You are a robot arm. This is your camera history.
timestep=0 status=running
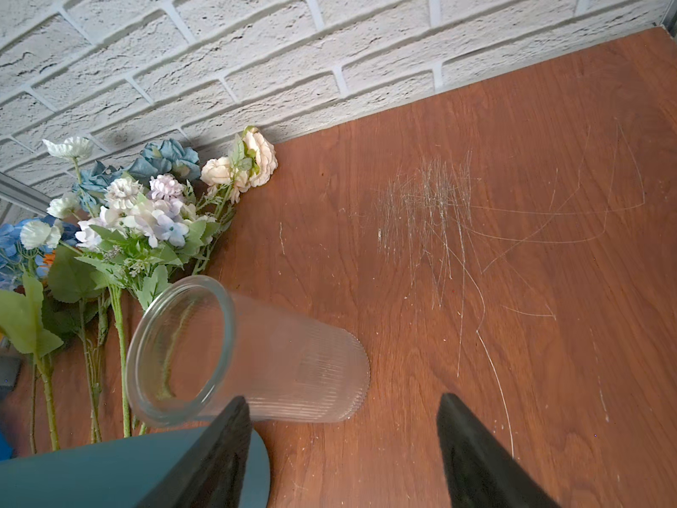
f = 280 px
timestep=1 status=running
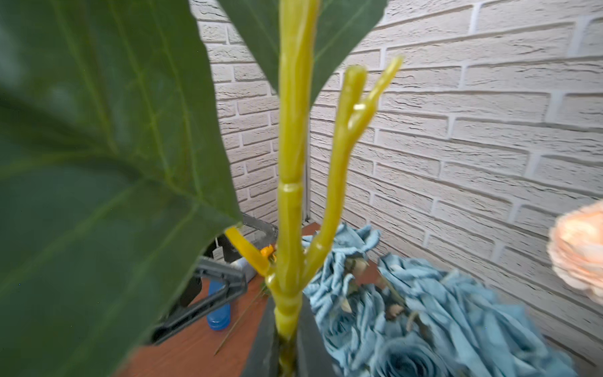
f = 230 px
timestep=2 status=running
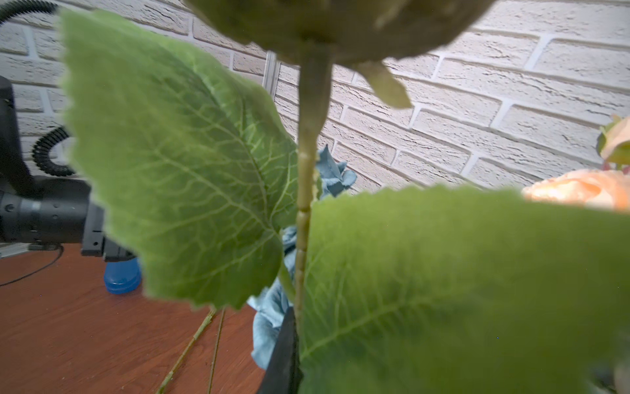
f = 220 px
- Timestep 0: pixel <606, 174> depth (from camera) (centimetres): 28
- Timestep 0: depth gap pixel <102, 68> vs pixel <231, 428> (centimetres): 35
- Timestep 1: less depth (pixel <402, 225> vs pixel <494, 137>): pixel <494, 137>
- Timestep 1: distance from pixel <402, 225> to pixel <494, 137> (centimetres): 30
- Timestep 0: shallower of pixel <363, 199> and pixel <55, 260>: pixel <363, 199>
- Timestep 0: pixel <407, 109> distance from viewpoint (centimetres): 42
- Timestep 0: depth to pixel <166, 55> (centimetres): 41
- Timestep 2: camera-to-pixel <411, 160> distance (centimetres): 51
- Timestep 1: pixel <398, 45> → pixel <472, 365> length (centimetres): 59
